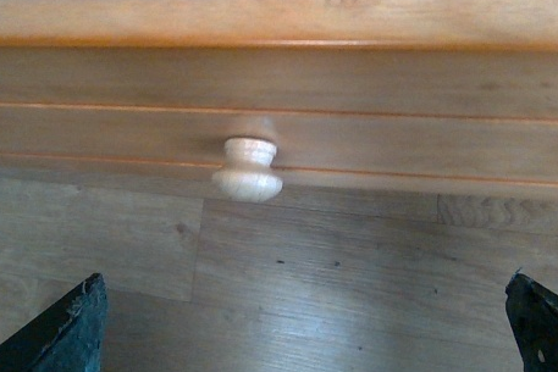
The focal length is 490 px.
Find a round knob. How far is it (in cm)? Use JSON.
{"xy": [247, 178], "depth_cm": 16.4}
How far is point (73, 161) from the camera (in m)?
0.241
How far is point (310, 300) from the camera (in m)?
0.482
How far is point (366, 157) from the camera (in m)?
0.179
